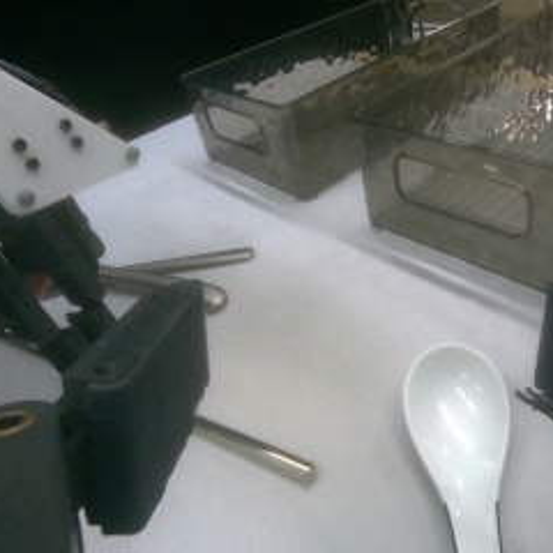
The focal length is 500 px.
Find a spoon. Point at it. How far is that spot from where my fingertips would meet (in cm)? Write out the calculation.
Where the fingertips would meet: pixel (366, 306), depth ~ 11.2 cm
Spoon: pixel (455, 395), depth ~ 21.6 cm
Forward = object depth - fingertip depth = 21.6 - 11.2 = 10.4 cm
Right of the fingertips ~ 4.7 cm
Down from the fingertips ~ 4.5 cm
Straight-line distance = sqrt(forward**2 + right**2 + down**2) = sqrt(10.4**2 + 4.7**2 + 4.5**2) = 12.3 cm
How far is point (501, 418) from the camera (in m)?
0.201
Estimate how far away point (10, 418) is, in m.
0.061
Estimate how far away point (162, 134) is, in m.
0.543
